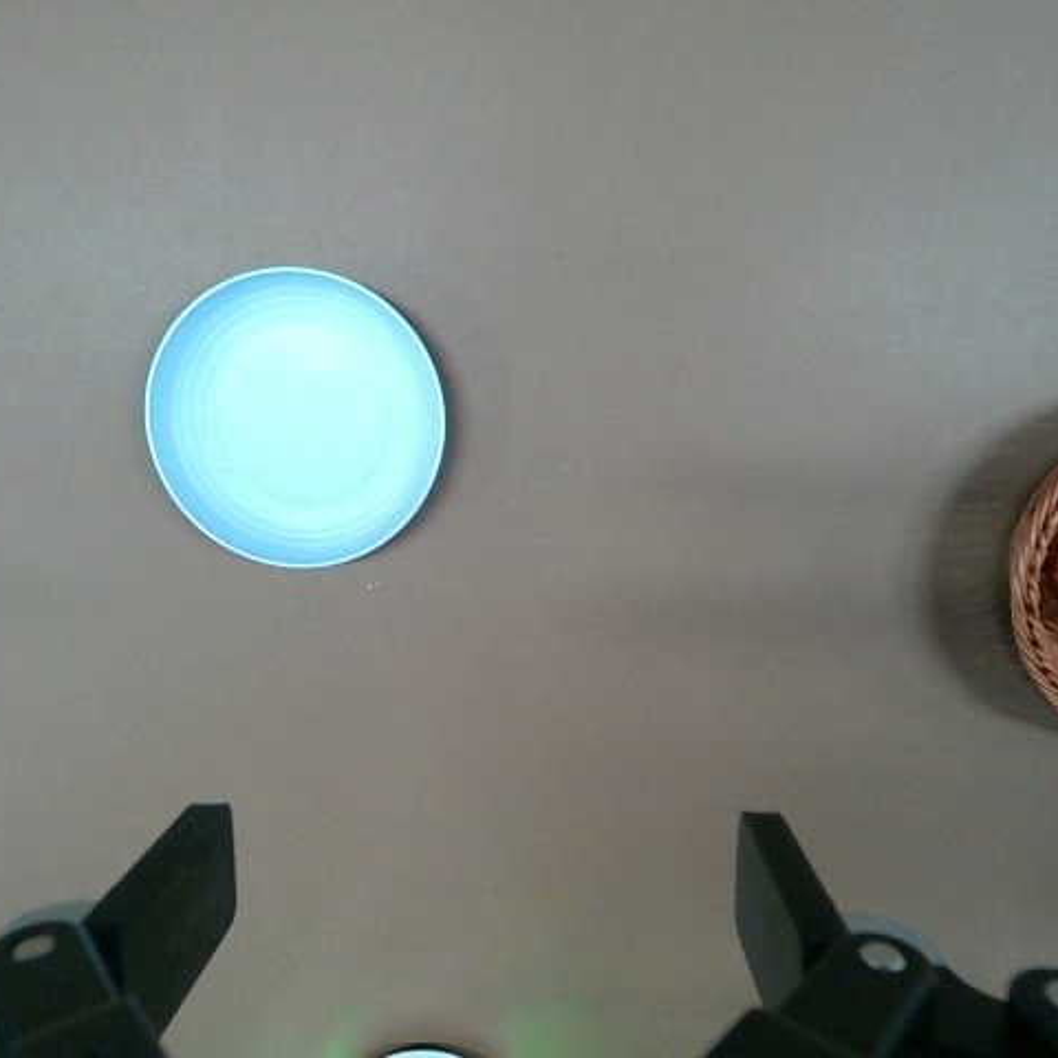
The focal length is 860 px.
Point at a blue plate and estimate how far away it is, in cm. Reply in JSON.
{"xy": [296, 406], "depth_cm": 58.1}
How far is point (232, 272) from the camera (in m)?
0.568
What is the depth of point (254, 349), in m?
0.572
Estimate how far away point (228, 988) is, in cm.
68.1
